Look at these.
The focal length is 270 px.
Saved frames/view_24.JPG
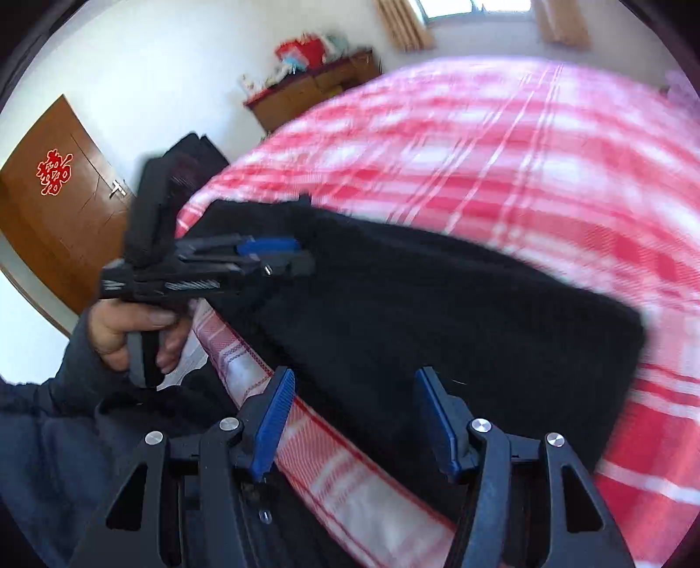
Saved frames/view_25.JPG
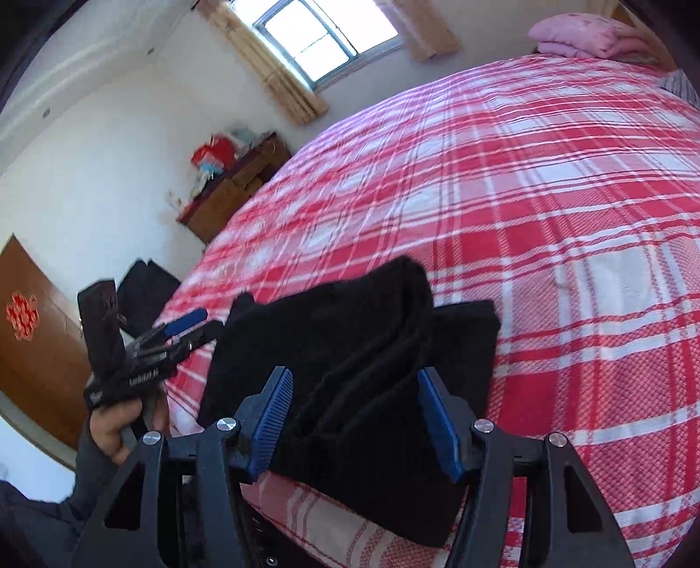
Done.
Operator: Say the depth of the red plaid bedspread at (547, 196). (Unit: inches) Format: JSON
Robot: {"value_in": 7.1}
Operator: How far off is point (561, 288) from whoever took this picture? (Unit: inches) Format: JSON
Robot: {"value_in": 5.0}
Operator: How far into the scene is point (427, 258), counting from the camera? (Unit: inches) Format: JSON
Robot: {"value_in": 8.8}
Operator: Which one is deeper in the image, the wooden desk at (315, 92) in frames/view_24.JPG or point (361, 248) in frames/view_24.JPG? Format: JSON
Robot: {"value": "wooden desk at (315, 92) in frames/view_24.JPG"}
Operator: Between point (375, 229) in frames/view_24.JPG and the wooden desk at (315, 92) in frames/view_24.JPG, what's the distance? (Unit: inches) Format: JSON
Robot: {"value_in": 82.7}
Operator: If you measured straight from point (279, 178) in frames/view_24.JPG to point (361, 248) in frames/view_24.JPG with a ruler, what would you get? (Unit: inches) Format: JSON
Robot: {"value_in": 12.3}
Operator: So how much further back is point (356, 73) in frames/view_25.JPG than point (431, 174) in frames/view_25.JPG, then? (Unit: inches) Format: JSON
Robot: {"value_in": 52.4}
